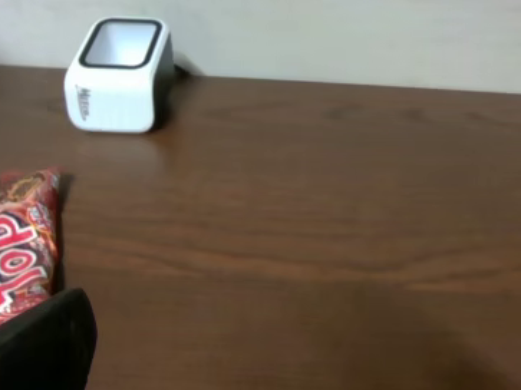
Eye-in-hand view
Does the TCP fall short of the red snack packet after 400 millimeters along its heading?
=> no
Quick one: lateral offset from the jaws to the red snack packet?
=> 198 millimeters left
